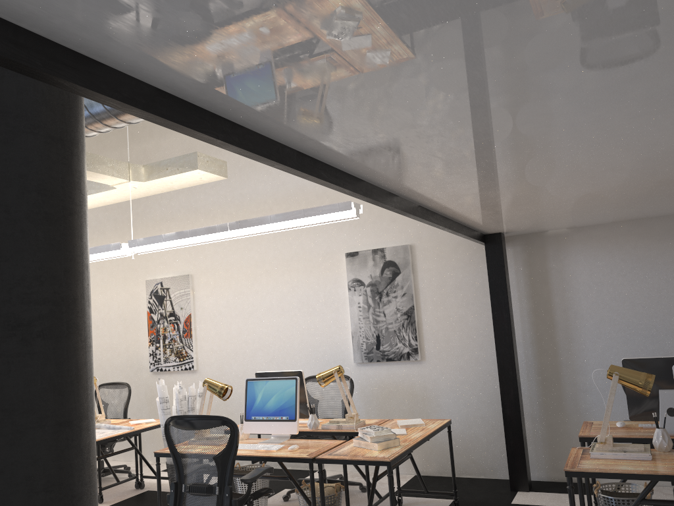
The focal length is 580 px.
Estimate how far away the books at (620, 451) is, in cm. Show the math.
Edge pixels: (590, 450), (650, 451)
True size ≈ 33.9 cm
Size in the image = √((650 - 590)² + (451 - 450)²) = 60 px
Distance = focal length × true size / size in the image = 580 × 33.9 / 60 = 327.7 cm
